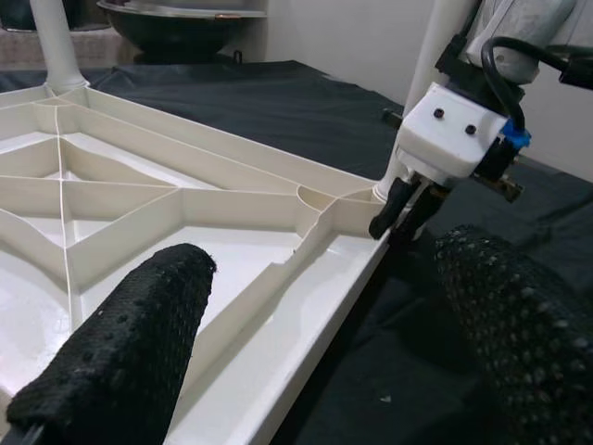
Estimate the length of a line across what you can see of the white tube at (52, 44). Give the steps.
Actual size ~ 3.9 cm
Endpoints: (41, 48), (70, 39)
Size in the image = sqrt((70 - 41)**2 + (48 - 39)**2) = 30 px
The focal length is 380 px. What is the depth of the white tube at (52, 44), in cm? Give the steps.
Distance from the camera = focal length * actual size / size in the image = 380 * 3.9 / 30 = 49.4 cm
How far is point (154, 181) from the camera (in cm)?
32.0
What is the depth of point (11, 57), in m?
0.957
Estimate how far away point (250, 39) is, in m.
1.065
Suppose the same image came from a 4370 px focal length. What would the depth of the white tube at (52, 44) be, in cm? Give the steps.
Distance from the camera = focal length * actual size / size in the image = 4370 * 3.9 / 30 = 568.1 cm
